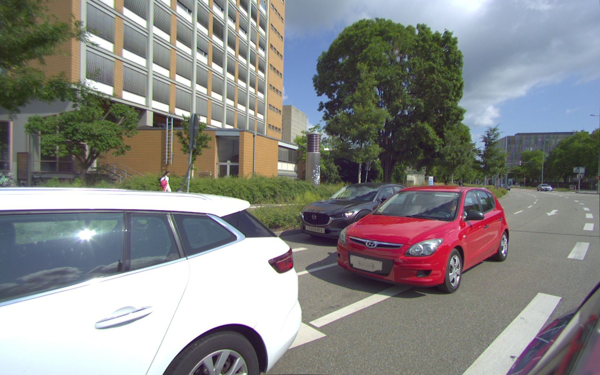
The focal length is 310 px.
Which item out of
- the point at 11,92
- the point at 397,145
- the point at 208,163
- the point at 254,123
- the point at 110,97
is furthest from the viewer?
the point at 254,123

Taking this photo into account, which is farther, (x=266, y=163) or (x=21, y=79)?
(x=266, y=163)

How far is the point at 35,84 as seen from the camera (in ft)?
17.9

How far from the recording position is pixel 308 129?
2452cm

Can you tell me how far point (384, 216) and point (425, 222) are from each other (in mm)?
722

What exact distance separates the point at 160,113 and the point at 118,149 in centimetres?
1111

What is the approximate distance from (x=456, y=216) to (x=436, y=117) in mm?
27876

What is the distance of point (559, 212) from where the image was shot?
55.5 feet

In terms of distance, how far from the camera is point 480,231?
16.4 feet

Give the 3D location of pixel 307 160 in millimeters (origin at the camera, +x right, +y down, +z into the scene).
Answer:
(724, -1461, 19907)

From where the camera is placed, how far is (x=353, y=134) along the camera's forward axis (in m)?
12.4

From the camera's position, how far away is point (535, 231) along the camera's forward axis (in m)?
9.89

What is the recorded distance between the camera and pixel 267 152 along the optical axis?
28.4m

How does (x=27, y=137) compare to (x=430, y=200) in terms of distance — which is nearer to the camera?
(x=430, y=200)

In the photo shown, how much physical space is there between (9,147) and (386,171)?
115 feet

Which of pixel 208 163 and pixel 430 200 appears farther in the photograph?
pixel 208 163

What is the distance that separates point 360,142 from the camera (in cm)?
1262

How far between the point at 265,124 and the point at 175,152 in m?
31.6

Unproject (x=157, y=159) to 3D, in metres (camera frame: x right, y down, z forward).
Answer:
(-11.73, -2.01, 26.28)

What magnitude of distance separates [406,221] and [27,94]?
6.81 metres

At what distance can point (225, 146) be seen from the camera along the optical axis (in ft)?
88.4

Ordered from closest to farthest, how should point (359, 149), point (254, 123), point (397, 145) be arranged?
point (359, 149), point (397, 145), point (254, 123)

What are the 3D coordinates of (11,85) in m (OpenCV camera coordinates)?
(-4.77, -1.58, 5.20)
